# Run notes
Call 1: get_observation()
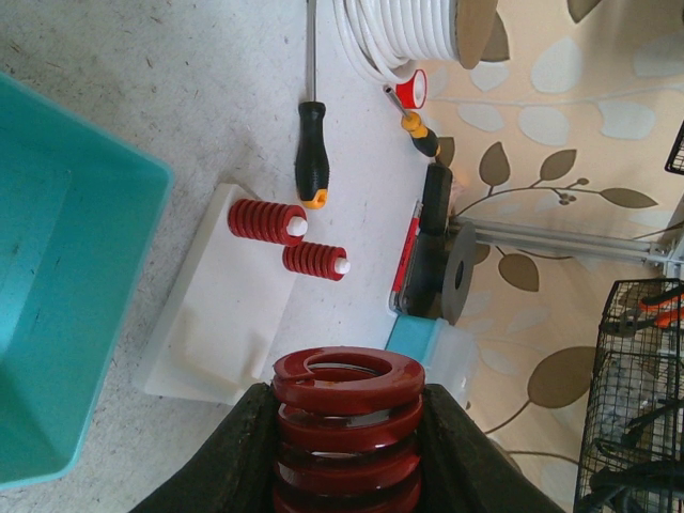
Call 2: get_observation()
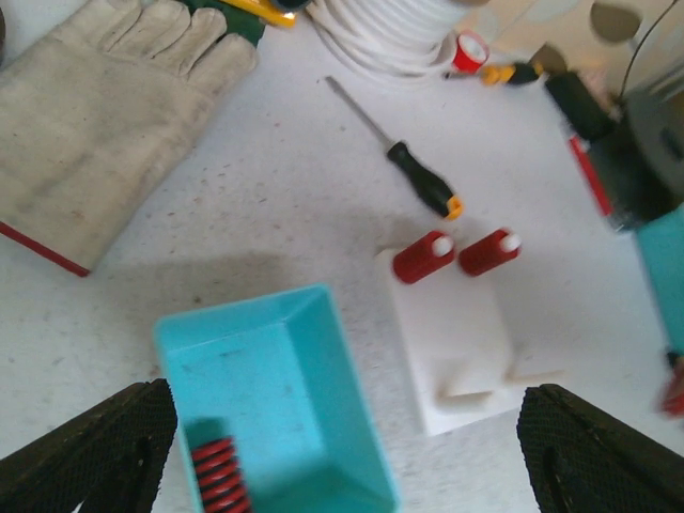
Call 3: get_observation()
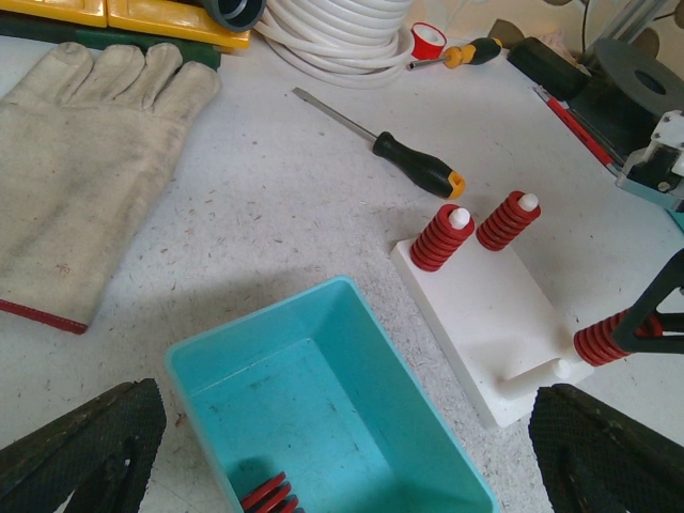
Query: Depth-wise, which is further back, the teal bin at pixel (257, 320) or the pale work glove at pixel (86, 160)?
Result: pale work glove
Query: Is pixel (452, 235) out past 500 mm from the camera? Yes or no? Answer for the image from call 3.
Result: no
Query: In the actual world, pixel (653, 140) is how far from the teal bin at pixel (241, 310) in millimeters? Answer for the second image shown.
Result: 650
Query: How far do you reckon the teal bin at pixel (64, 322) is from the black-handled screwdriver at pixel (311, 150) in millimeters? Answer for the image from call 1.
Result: 248
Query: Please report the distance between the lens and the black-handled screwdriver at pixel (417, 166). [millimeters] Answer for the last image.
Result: 400
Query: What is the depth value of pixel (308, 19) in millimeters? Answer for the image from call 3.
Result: 416
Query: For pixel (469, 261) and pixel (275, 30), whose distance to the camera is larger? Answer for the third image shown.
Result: pixel (275, 30)
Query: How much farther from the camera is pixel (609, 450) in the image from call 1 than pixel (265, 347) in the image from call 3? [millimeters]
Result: 291
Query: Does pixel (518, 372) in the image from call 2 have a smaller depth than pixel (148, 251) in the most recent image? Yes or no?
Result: no
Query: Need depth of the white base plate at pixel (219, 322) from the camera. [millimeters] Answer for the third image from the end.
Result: 327
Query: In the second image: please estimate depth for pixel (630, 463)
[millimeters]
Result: 63
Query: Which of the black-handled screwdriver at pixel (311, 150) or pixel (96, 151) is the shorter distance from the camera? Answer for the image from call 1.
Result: pixel (96, 151)
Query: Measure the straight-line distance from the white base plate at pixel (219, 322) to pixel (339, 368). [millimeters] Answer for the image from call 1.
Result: 248
